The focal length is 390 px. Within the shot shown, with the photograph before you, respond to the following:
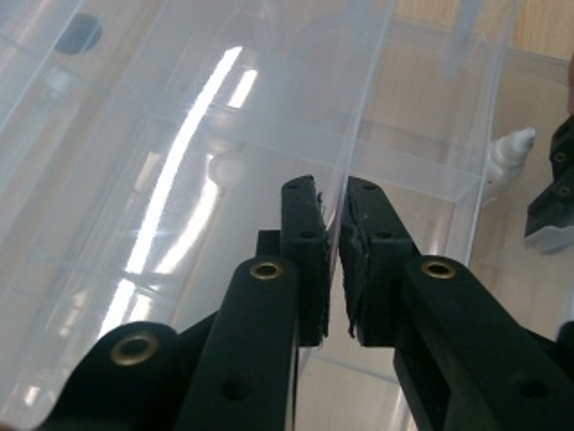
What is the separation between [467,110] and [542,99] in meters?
0.067

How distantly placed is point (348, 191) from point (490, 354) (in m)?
0.065

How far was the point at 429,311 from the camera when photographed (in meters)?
0.064

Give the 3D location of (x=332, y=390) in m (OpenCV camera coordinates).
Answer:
(0.032, 0.122, 0.270)

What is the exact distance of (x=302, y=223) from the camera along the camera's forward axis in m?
0.093

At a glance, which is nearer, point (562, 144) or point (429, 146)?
point (562, 144)

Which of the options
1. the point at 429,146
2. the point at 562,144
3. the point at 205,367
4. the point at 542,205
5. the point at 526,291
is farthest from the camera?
the point at 429,146

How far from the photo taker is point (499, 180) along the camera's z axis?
25.7cm

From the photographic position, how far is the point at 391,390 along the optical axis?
26.7 centimetres

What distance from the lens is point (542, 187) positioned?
1.000ft

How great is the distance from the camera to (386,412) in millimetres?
264

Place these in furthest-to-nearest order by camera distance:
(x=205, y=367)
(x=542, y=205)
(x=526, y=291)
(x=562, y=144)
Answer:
1. (x=526, y=291)
2. (x=542, y=205)
3. (x=562, y=144)
4. (x=205, y=367)

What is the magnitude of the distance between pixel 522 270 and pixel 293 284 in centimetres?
27.8

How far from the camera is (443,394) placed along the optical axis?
6.7cm

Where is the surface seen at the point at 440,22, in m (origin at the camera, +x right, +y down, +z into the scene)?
(0.147, -0.184, 0.364)

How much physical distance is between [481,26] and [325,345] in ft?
1.060

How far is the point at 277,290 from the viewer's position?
72 mm

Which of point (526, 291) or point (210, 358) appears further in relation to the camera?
point (526, 291)

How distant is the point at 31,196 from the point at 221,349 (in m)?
0.330

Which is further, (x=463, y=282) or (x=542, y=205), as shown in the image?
(x=542, y=205)

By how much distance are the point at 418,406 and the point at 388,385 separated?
222 mm

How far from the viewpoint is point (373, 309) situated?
8.5 cm

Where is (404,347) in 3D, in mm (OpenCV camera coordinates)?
(24, 27, 78)
